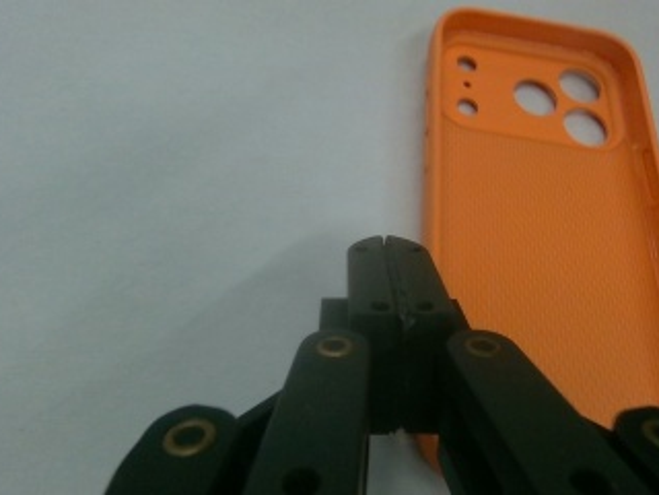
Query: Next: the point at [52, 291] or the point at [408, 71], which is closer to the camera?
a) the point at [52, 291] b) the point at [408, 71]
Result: a)
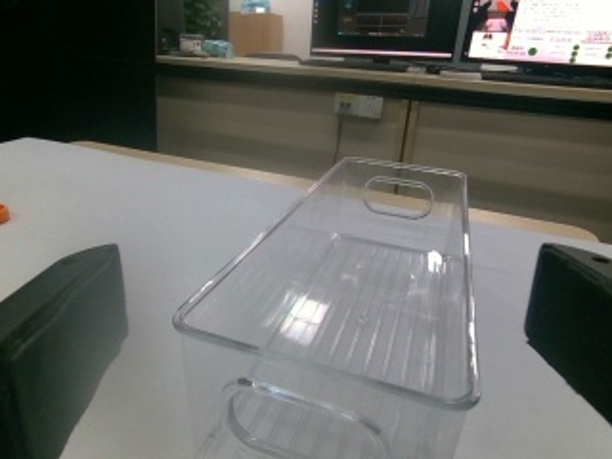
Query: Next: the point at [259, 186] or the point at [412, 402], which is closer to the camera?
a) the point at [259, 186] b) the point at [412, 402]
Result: b)
